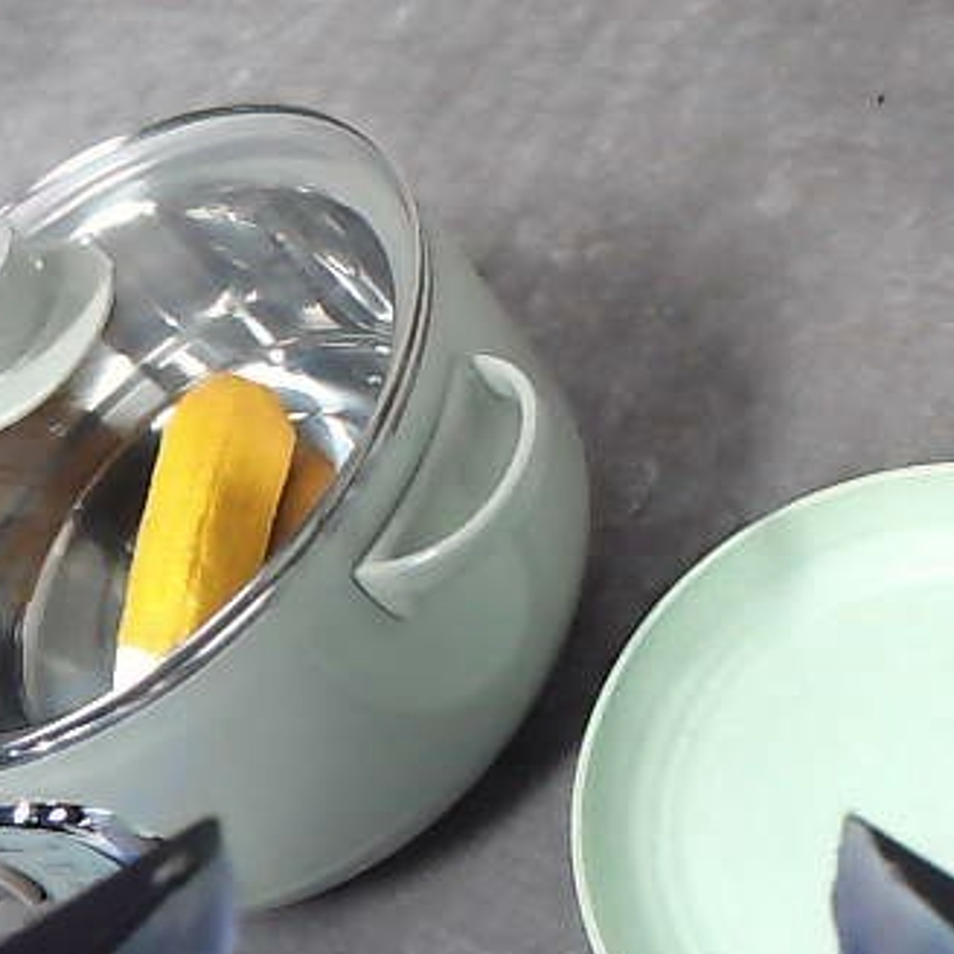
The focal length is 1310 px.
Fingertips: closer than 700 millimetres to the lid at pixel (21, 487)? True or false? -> true
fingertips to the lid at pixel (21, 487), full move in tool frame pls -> left: 186 millimetres / down: 63 millimetres / forward: 347 millimetres
